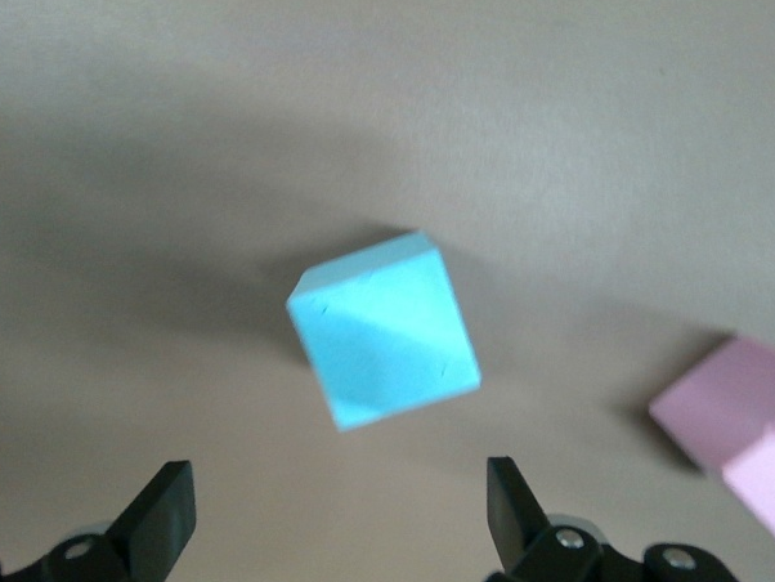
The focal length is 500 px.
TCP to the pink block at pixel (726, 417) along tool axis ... 6 cm
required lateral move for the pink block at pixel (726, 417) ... right
